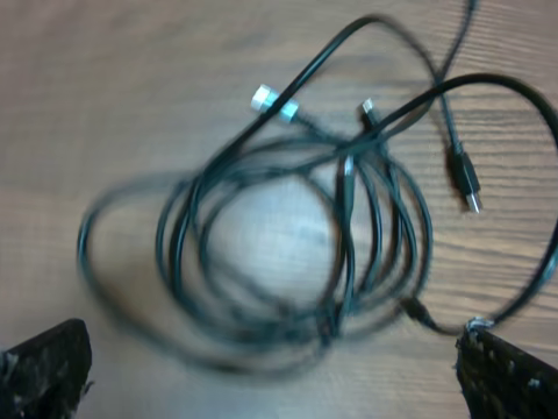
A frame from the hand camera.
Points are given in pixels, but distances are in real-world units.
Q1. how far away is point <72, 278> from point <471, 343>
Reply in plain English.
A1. In the real scene, point <471, 343> and point <72, 278> are separated by 8.3 in, point to point.

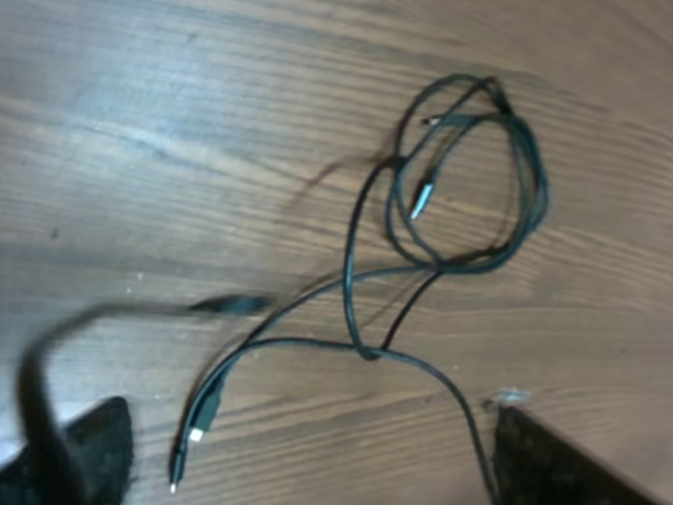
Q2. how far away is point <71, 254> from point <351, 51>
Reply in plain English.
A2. In the real scene, point <351, 51> and point <71, 254> are separated by 8.5 in, point to point.

